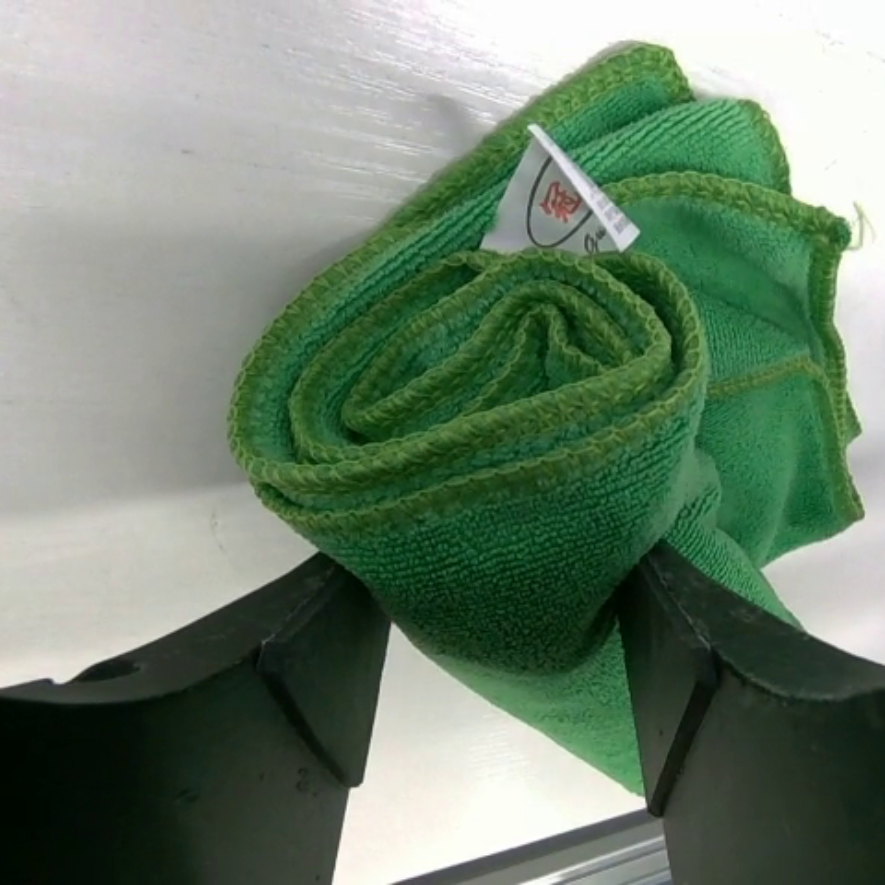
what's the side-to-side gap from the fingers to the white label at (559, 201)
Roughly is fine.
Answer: right: 1 centimeter
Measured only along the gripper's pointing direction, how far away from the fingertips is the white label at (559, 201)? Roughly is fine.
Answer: roughly 3 centimeters
